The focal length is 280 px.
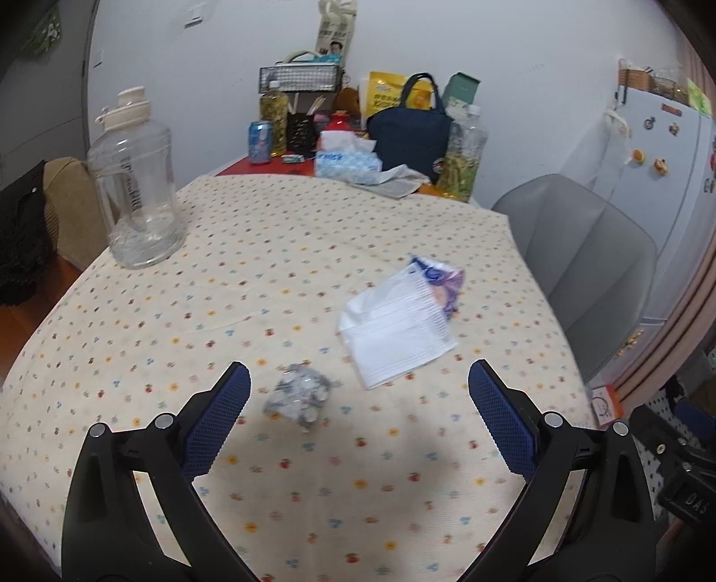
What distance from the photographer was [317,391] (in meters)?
0.179

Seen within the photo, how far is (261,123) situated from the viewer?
0.571 meters

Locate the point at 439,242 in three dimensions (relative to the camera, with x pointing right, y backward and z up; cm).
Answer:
(12.6, -40.9, 6.8)

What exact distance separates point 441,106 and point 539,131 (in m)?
0.539

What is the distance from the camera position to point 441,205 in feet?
1.724

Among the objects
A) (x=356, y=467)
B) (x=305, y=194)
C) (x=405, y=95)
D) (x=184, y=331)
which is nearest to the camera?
(x=356, y=467)

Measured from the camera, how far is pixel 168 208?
28.4 cm

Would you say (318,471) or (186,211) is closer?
(318,471)

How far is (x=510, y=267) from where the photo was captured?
39.1 centimetres

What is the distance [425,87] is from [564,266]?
614 mm

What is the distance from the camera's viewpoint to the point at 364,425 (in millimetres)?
184

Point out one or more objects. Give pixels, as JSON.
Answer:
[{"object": "cream cap", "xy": [127, 115]}]

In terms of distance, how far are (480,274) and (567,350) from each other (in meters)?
0.162

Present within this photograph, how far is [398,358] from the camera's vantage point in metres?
0.217

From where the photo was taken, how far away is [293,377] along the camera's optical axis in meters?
0.181

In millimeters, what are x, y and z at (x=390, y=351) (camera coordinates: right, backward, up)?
(27, -221, -53)

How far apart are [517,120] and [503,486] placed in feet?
3.665

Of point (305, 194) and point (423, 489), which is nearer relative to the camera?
point (423, 489)
